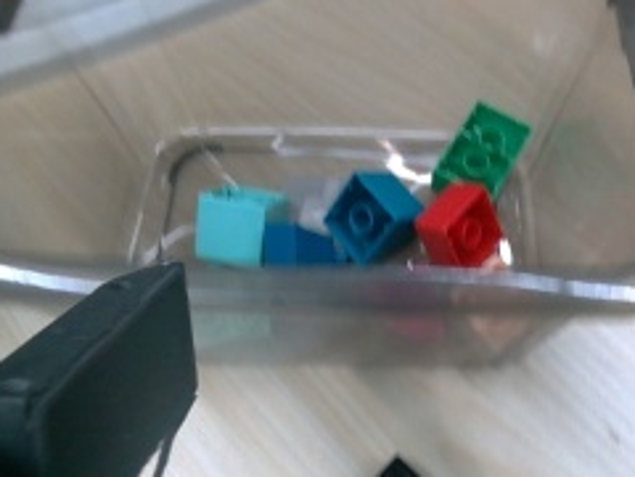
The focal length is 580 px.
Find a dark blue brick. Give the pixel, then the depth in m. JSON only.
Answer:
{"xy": [374, 213], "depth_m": 0.264}

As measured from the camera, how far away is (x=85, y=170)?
0.278m

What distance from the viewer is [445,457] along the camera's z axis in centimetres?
23.8

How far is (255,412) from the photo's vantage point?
0.255 metres

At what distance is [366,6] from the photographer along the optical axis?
0.898ft

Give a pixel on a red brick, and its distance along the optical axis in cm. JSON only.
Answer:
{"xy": [459, 223], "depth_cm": 25.2}

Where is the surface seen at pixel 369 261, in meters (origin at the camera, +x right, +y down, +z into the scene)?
(0.024, 0.010, 0.264)

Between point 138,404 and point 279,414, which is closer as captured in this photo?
point 138,404

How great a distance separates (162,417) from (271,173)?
234 millimetres

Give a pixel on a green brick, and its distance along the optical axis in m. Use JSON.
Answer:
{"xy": [482, 144], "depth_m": 0.278}

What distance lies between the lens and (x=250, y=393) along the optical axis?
0.259 m

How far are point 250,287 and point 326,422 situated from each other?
131mm

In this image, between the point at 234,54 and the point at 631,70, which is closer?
the point at 631,70

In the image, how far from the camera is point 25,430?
2.36 inches

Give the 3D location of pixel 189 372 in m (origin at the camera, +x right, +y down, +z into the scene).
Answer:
(-0.019, 0.020, 0.091)

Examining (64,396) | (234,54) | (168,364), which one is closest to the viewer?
(64,396)

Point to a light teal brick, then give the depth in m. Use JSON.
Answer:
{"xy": [231, 223], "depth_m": 0.266}

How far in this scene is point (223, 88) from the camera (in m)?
0.311

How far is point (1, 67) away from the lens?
0.735 ft

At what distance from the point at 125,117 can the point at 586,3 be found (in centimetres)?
21.6
